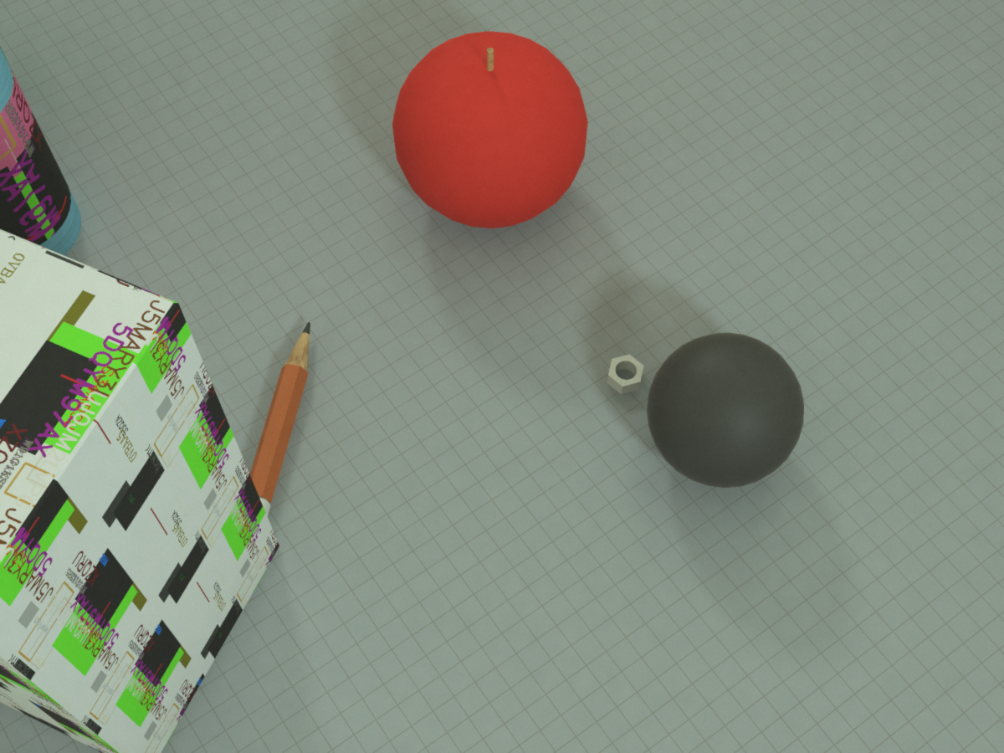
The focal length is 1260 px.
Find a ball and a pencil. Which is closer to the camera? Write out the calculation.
Ball: at (725, 410), depth ≈ 43.2 cm
Pencil: at (280, 421), depth ≈ 47.7 cm
Compare the depths: 43.2 < 47.7
Closer to the camera: ball
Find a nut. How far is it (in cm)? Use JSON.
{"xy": [627, 365], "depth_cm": 49.8}
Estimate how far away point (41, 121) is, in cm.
55.8
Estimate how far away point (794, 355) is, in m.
0.504
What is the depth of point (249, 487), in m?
0.411
